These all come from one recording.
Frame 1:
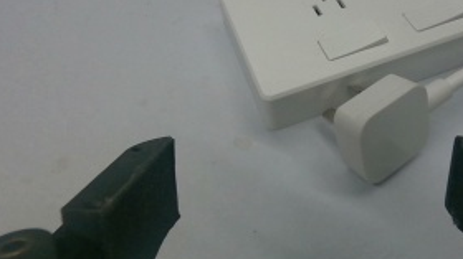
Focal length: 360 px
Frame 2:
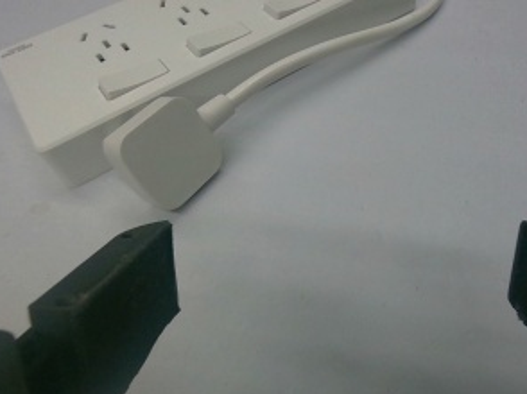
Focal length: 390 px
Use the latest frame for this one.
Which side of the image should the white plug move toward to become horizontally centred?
right
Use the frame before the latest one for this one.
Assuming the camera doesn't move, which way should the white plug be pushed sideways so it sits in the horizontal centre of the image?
left
